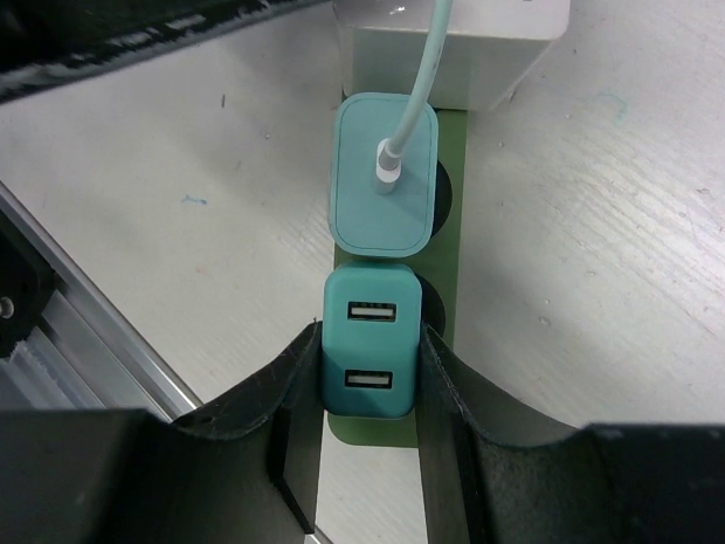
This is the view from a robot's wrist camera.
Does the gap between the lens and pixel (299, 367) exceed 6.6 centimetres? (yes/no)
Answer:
Yes.
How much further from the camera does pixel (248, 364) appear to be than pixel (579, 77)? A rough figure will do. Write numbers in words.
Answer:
Six centimetres.
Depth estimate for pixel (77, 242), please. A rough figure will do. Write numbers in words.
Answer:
Twenty-seven centimetres.
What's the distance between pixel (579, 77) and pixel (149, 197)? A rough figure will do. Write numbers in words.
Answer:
Twenty-two centimetres.
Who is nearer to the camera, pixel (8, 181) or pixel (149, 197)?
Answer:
Pixel (149, 197).
